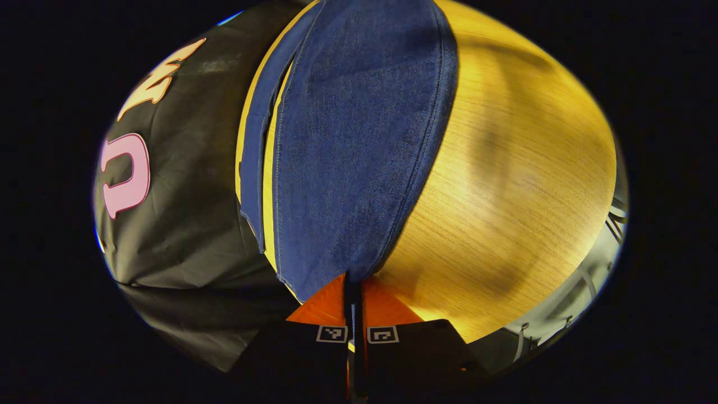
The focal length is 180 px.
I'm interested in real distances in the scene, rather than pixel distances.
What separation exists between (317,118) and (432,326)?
0.642 feet

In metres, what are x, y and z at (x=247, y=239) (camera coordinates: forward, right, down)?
(0.710, -0.516, 0.183)

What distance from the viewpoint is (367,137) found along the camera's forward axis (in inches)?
4.60

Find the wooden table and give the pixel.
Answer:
[516, 168]

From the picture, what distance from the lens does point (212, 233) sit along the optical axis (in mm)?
573

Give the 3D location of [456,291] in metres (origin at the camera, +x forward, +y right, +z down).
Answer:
(0.092, 0.065, 0.064)

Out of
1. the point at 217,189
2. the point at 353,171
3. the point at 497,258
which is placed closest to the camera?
the point at 497,258

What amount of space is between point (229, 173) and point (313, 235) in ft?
1.991

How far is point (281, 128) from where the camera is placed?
0.651 ft

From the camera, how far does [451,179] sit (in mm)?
86

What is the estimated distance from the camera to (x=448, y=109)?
0.076 metres

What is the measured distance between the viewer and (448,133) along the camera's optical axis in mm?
81

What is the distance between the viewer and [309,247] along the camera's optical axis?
200 mm

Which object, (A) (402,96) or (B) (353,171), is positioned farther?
(B) (353,171)

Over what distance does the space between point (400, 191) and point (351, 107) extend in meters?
0.082

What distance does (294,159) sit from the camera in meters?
0.188

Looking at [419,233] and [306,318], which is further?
[419,233]

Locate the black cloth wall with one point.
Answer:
[179,213]
